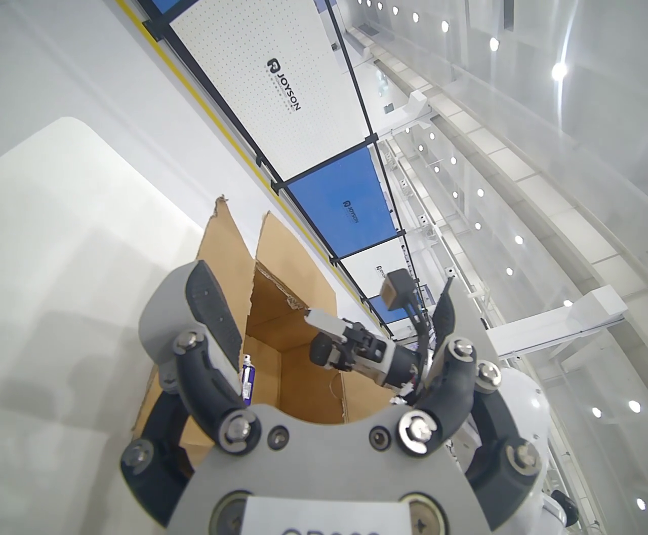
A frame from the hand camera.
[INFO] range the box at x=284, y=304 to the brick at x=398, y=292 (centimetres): 21.7
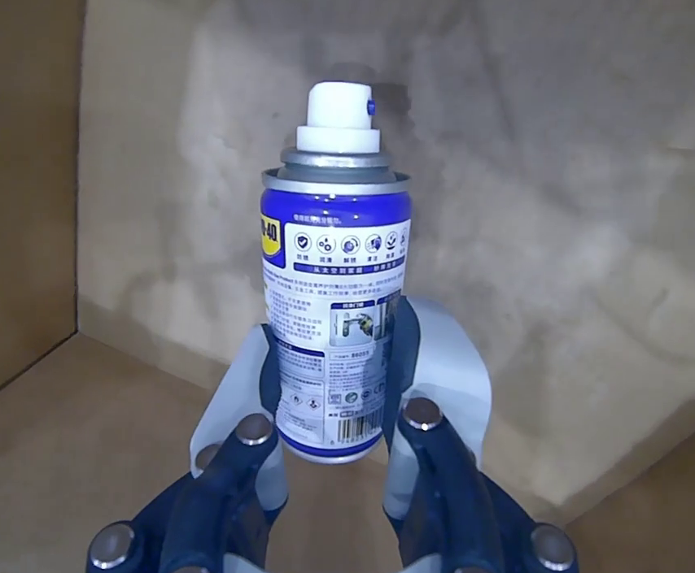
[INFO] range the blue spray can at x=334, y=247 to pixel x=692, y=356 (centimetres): 15.3
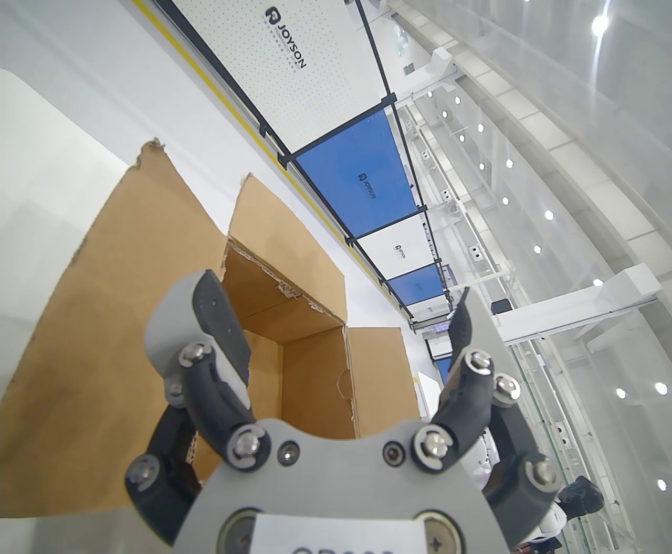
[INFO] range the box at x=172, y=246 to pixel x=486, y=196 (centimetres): 787.7
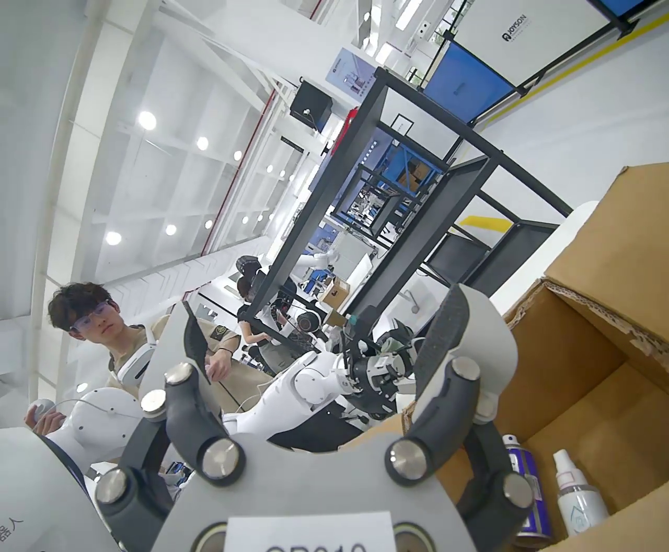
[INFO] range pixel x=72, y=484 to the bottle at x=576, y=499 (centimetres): 61.2
